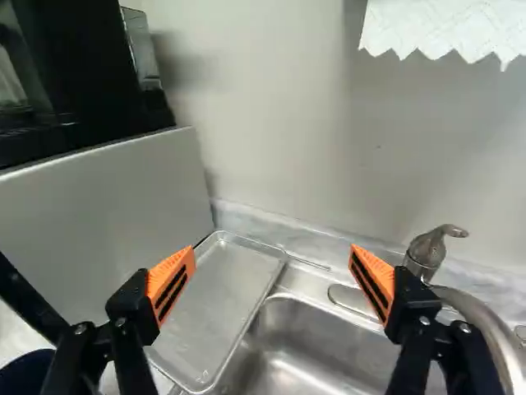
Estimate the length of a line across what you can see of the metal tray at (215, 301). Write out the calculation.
Real size ≈ 32.6 cm
Opposite edges: (174, 380), (248, 239)
Size in pixels = √((248 - 174)² + (380 - 239)²) = 159 px
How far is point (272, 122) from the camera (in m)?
0.425
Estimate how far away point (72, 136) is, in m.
0.276
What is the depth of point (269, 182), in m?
0.502
